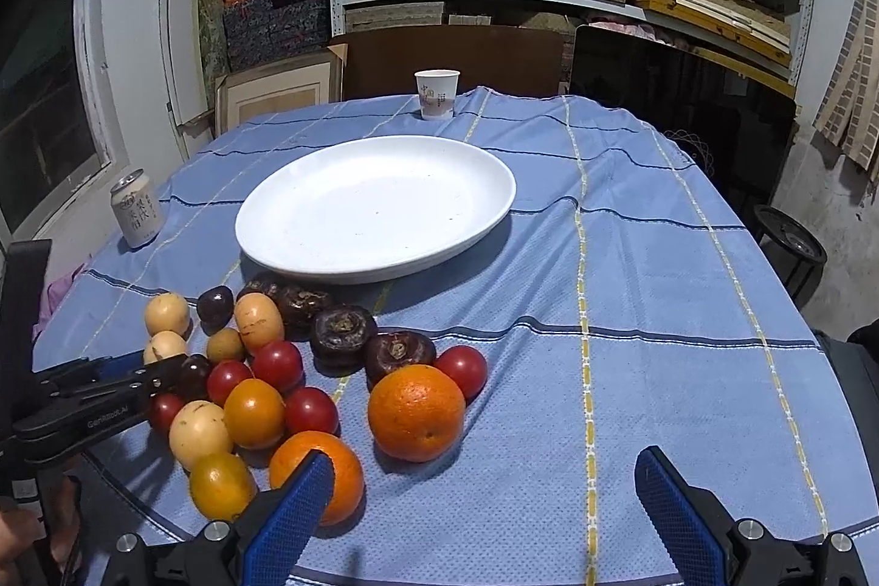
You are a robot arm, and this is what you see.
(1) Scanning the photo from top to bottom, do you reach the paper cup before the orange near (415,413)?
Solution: yes
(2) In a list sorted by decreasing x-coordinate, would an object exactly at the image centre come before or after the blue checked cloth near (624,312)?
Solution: after
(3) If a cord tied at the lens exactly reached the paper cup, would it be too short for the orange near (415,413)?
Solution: no
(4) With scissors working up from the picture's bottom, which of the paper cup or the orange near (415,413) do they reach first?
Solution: the orange
